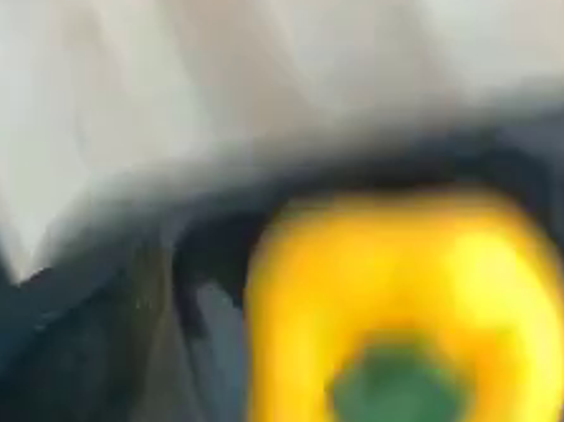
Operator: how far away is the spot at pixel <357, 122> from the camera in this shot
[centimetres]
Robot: 24.0 centimetres.
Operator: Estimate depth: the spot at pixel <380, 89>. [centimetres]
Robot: 23.8 centimetres.
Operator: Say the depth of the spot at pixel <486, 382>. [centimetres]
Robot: 16.4 centimetres.
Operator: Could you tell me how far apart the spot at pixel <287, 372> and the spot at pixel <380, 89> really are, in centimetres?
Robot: 9.9 centimetres.
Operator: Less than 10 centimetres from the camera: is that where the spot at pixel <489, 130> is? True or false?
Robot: False.
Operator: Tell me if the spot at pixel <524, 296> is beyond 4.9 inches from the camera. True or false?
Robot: True.
